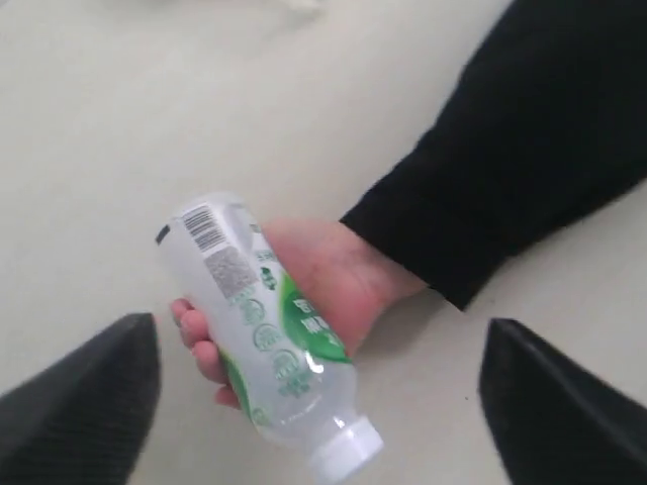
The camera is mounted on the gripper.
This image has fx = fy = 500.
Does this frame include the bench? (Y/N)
N
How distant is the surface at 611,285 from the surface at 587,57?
Roughly 15.8cm
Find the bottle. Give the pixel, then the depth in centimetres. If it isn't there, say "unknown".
268,323, 21.8cm
